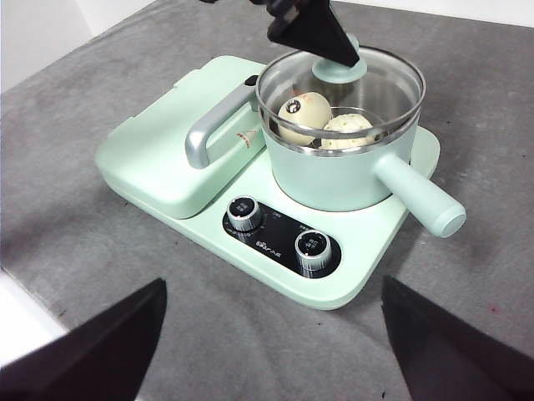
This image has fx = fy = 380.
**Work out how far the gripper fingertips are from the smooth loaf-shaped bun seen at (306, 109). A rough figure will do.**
27 cm

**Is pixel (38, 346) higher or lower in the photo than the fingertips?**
lower

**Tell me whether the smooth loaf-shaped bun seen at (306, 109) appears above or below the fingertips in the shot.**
above

